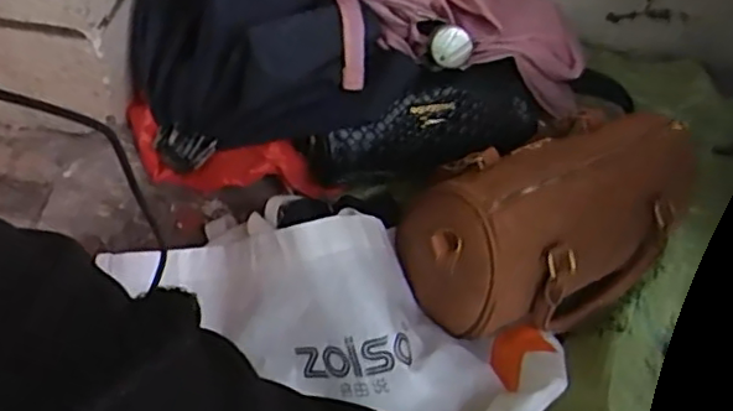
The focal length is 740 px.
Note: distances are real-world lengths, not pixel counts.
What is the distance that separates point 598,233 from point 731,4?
0.42 metres

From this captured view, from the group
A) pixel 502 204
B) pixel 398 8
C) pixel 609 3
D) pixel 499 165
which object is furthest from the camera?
pixel 609 3

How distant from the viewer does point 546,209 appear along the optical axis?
567 mm

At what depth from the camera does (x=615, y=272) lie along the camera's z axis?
64.1 centimetres

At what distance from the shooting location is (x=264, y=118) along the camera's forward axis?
0.68 m

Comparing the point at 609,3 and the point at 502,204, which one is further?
the point at 609,3

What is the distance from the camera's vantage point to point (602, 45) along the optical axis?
2.998ft

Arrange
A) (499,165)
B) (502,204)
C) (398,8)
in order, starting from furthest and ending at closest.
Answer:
(398,8) → (499,165) → (502,204)

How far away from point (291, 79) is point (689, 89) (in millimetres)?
470

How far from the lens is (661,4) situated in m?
0.87

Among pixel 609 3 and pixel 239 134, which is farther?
pixel 609 3

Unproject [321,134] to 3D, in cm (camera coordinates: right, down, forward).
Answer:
(-4.1, -6.5, 67.8)

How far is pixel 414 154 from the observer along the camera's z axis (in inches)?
27.64

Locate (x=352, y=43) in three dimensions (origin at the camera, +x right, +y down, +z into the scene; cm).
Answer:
(-1.3, -14.2, 65.3)

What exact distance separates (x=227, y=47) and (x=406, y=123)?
0.573 ft

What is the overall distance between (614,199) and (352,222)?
21.7 centimetres

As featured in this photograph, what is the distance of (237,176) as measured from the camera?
0.69m

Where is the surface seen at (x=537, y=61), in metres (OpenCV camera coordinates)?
(0.166, -0.140, 0.719)

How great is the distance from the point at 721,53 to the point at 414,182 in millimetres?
462

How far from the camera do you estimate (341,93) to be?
0.65 metres

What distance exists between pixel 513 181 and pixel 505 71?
0.614 ft

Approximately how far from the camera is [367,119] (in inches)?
26.44

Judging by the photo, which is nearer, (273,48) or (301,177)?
(273,48)
